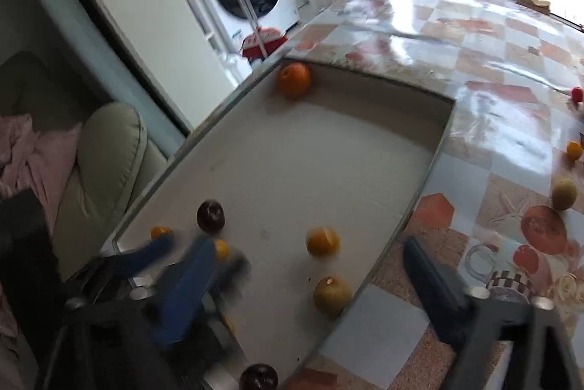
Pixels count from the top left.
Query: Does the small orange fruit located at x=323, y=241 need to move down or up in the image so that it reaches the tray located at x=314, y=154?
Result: up
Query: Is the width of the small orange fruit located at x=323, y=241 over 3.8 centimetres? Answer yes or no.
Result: no
